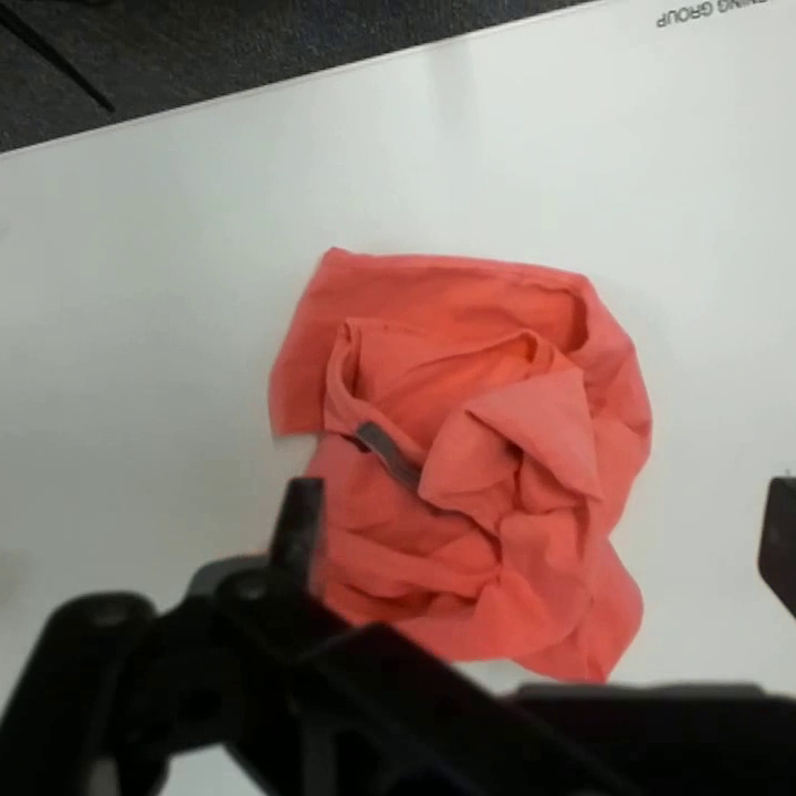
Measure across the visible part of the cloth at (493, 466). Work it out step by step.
Actual span ≈ 17.5 cm
Edge pixels: (314, 454), (634, 477)
Span in the image = √((634 − 314)² + (477 − 454)²) = 321 px
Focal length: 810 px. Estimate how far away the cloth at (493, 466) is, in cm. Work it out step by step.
Depth = focal length × actual span / span in the image = 810 × 17.5 / 321 = 44.2 cm
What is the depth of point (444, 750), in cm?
7.9
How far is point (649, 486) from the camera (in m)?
0.506
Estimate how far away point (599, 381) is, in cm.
45.5
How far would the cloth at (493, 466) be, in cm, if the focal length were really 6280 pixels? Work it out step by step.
Depth = focal length × actual span / span in the image = 6280 × 17.5 / 321 = 342.4 cm
